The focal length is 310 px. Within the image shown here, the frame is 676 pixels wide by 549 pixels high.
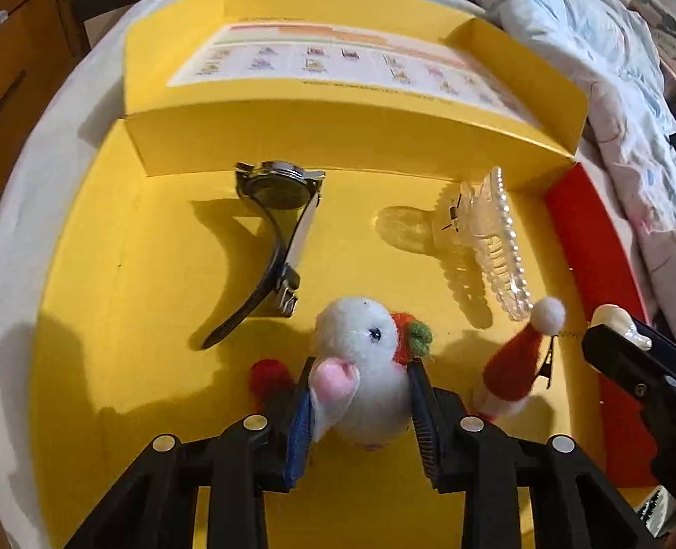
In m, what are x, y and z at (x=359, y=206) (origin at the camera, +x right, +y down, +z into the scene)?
(0.013, -0.041, 0.184)

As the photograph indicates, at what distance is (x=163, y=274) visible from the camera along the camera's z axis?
0.152 meters

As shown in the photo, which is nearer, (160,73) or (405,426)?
(405,426)

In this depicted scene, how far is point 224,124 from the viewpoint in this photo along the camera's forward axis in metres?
0.156

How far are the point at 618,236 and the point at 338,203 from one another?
19.6 centimetres

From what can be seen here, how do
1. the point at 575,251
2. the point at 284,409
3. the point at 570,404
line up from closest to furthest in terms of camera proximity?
the point at 284,409
the point at 570,404
the point at 575,251

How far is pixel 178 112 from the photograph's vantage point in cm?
14.2

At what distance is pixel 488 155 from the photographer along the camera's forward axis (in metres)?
0.186

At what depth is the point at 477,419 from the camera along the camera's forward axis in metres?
0.073

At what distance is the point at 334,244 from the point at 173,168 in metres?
0.122

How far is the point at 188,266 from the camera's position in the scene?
0.156 metres

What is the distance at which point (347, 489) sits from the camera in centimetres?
11.7

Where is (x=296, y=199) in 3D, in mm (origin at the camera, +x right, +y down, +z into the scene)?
(-21, -38, 152)

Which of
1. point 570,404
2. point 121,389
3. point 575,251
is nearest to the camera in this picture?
point 121,389

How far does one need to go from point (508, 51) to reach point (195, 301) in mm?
367

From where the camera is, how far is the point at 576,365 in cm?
15.7

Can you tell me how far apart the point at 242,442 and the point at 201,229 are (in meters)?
0.131

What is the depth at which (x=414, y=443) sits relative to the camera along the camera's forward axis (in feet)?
0.423

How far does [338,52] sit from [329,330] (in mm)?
214

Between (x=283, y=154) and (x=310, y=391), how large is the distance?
0.144 metres

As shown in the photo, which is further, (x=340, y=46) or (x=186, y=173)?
(x=340, y=46)

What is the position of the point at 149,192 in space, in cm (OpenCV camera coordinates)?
(-12.5, -5.5, 17.3)

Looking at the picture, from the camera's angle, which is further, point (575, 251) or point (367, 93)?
point (575, 251)
